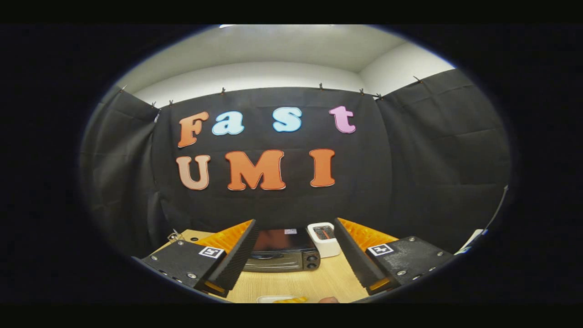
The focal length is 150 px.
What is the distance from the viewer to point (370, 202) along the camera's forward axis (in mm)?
1006

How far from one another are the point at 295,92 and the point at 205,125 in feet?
2.40

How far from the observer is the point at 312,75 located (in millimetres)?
1268

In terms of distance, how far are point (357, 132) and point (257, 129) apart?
0.72 meters

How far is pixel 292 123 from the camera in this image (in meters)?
0.97

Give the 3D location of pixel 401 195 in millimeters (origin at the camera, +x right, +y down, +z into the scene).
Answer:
(804, 222, 906)

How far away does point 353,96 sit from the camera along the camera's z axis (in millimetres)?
1015

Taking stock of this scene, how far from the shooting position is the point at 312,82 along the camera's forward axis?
1263 mm

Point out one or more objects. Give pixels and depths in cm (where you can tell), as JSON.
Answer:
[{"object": "pale wooden bench", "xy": [314, 282]}, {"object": "dark grey toaster oven", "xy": [282, 256], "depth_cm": 44.7}, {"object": "white plate", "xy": [268, 299]}]

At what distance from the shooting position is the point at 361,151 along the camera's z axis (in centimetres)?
100.8

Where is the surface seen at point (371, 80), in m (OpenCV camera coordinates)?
(0.890, -1.202, 1.251)

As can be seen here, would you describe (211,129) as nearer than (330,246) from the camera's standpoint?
No

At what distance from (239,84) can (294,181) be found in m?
1.19

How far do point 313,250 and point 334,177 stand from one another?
0.63 meters

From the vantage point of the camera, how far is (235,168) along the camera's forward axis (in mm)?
938

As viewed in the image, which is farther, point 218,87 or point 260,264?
point 218,87

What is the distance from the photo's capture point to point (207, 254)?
0.218 feet

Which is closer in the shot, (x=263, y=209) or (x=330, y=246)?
(x=330, y=246)
